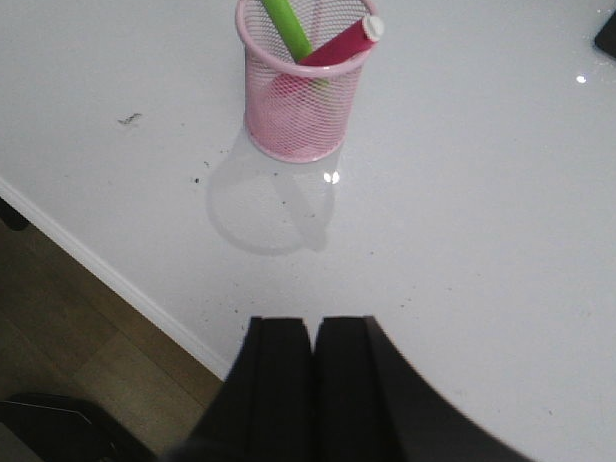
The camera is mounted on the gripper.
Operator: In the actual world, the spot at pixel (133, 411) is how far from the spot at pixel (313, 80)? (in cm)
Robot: Roughly 92.7 cm.
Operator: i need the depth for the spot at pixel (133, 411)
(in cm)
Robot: It's roughly 101.7 cm from the lens.
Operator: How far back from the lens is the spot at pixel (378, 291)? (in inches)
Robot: The spot at pixel (378, 291) sits about 13.2 in away.
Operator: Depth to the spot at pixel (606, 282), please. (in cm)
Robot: Approximately 35.8 cm.
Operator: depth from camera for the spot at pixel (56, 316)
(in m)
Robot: 1.086 m from the camera.
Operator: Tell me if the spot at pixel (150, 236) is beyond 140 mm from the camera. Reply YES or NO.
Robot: YES
